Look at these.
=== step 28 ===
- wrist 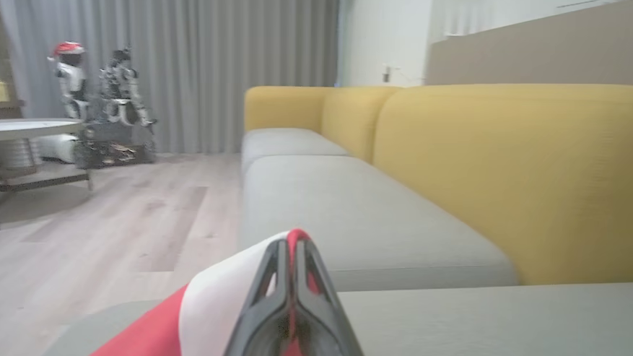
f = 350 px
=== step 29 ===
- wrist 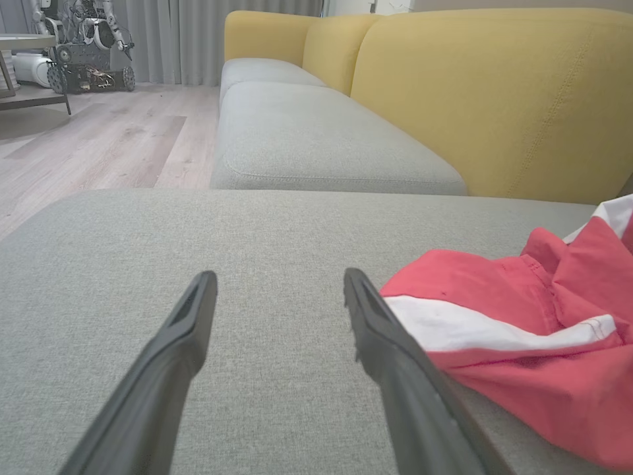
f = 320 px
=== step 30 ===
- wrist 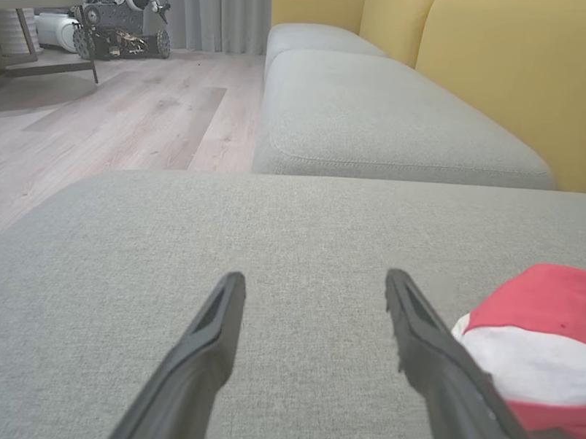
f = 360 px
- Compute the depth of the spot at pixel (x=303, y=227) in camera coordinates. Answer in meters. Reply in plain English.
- Roughly 0.33 m.
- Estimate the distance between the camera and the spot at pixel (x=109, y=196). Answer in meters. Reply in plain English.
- Roughly 0.39 m from the viewpoint.
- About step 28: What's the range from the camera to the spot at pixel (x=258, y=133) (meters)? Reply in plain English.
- It's roughly 2.59 m from the lens.
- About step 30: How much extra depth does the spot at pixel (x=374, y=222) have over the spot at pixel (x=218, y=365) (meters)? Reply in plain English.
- It's 0.26 m deeper.
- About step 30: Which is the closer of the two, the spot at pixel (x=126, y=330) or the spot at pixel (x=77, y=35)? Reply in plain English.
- The spot at pixel (x=126, y=330), it seems.
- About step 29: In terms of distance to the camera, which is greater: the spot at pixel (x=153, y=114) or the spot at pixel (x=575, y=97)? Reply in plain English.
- The spot at pixel (x=153, y=114) is more distant.
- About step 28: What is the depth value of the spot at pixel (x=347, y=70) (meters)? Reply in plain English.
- About 3.41 m.
